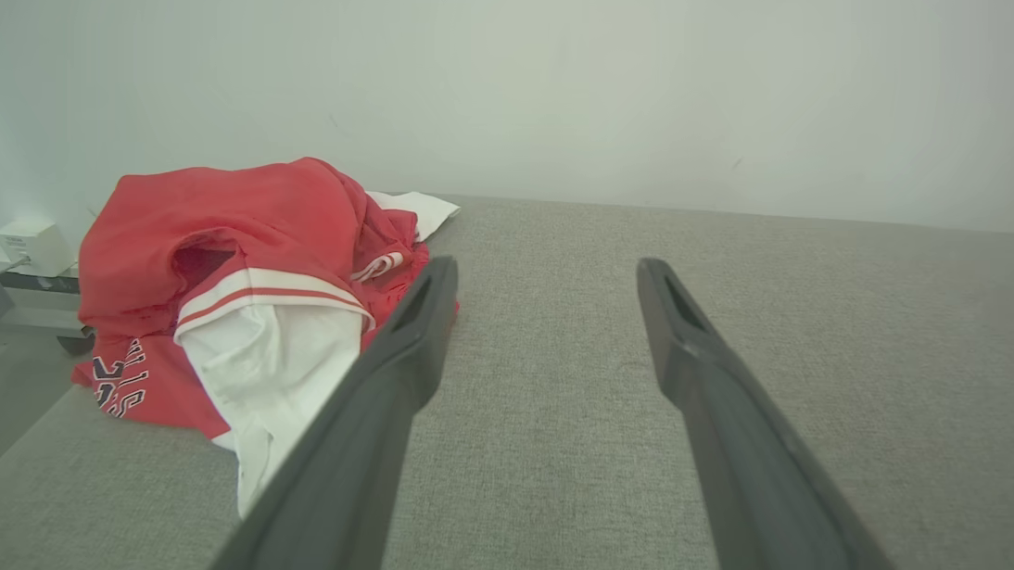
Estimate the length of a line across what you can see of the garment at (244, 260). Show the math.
Physical size ~ 21.0 cm
Endpoints: (130, 418), (318, 160)
Apparent size = sqrt((318 - 130)**2 + (418 - 160)**2) = 319 px
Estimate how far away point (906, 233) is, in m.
0.46
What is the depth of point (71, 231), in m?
0.74
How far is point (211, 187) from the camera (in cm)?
30.4
